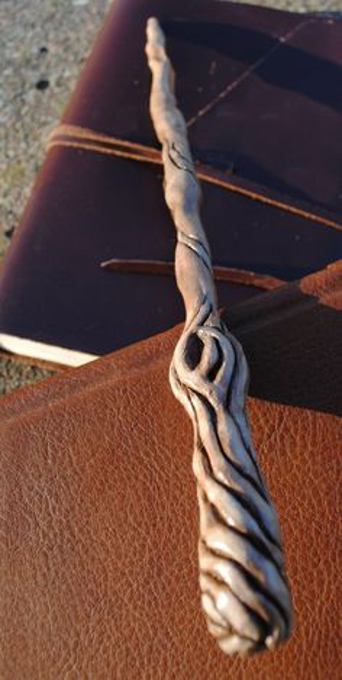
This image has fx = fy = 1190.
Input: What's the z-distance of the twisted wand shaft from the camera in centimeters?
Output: Around 48.7 cm.
